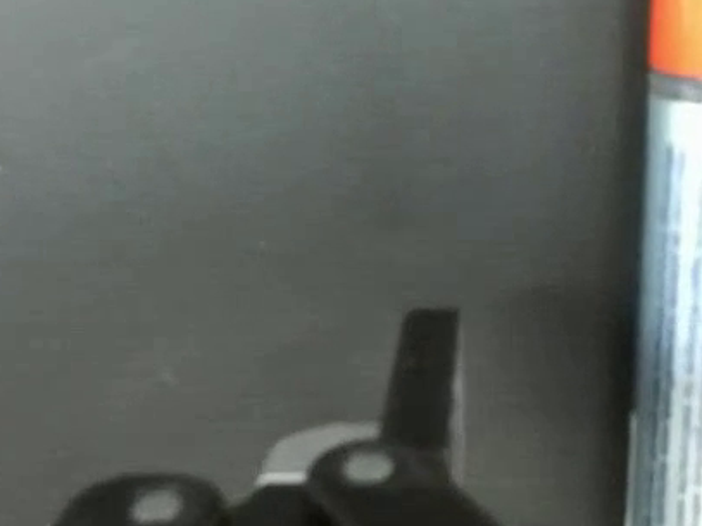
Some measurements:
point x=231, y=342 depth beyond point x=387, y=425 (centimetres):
5.1
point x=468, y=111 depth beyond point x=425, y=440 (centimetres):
4.0
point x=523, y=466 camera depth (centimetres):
18.8
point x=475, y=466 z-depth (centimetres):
18.8
